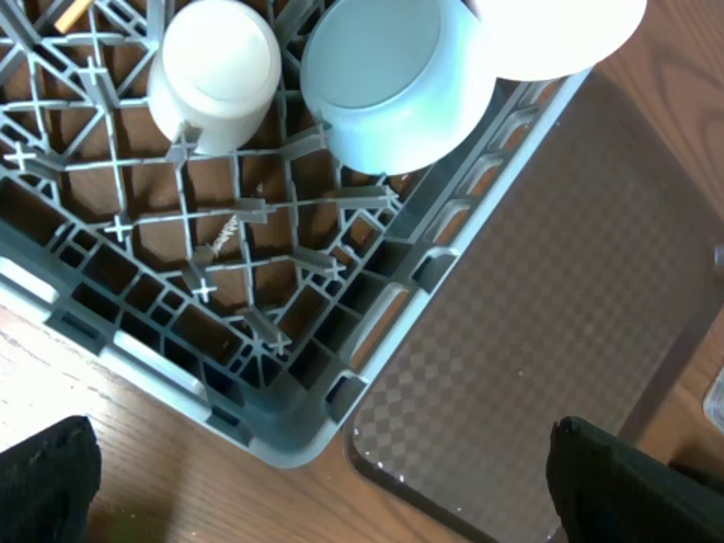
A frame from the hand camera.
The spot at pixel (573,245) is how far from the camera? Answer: ~18.7 inches
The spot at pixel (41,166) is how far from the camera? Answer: ~10.9 inches
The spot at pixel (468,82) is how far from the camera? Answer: ~10.7 inches
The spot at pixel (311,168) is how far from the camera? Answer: ~14.1 inches
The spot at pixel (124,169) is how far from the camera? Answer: ~12.0 inches
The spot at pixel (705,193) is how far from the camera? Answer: ~21.2 inches
